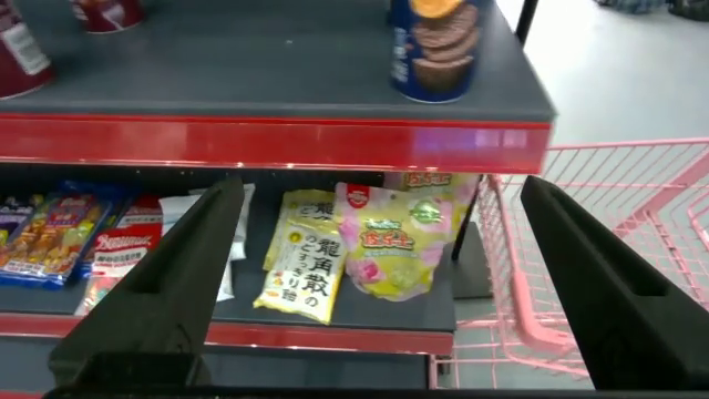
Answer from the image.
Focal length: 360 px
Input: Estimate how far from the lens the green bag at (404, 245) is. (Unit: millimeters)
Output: around 528 millimeters
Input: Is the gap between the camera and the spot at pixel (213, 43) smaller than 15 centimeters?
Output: no
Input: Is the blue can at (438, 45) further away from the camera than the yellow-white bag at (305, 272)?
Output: no
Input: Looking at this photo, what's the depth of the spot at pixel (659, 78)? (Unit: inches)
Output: around 82.4 inches
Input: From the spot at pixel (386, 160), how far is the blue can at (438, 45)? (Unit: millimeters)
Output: around 87 millimeters
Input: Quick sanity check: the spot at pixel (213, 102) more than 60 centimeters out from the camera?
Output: no
